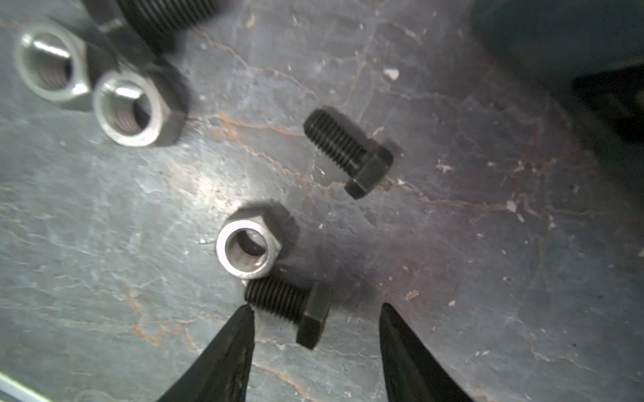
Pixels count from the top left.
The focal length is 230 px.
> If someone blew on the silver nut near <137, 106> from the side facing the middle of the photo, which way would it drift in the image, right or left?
left
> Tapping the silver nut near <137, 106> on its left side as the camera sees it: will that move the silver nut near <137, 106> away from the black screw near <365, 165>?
no
